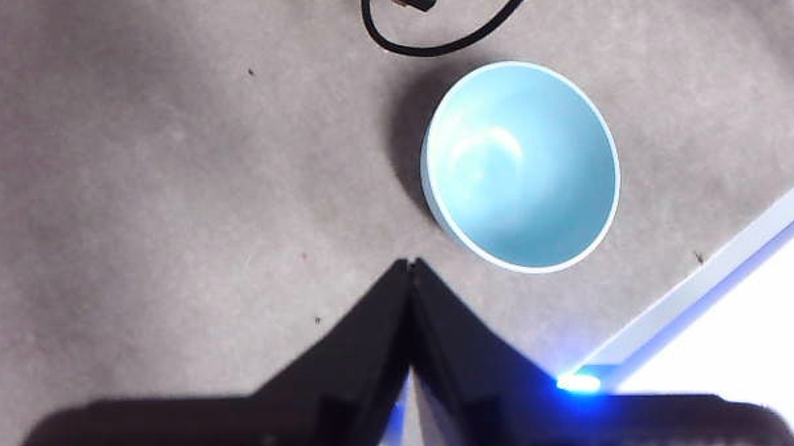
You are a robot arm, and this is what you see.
Question: The blue bowl at (521, 166), left of the hand or right of it?
Answer: Right

Question: Please tell me the depth of the blue bowl at (521, 166) as seen from the camera. (Unit: cm)
Answer: 38.6 cm

